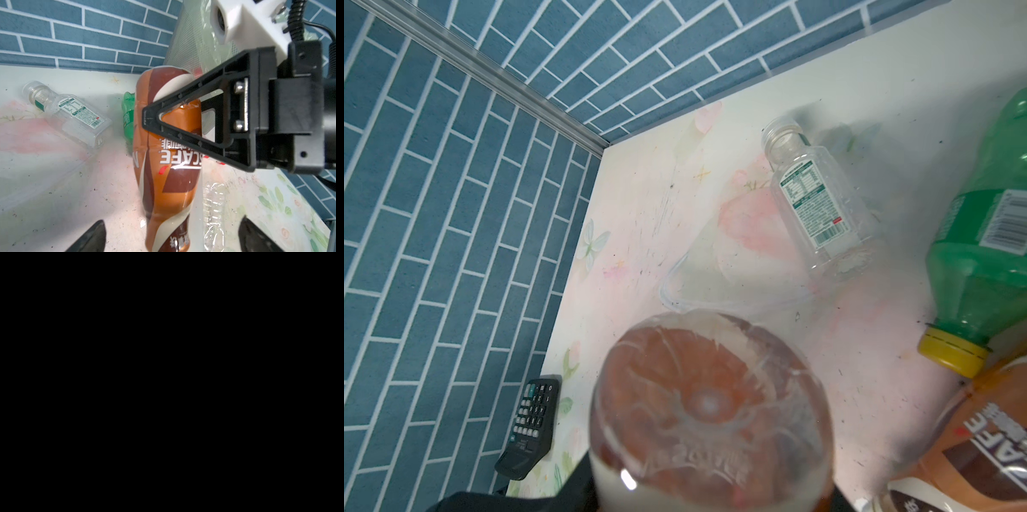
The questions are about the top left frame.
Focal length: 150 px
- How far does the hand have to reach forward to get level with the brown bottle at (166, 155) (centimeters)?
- 3.0 cm
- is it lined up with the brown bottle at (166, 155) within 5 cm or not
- Yes
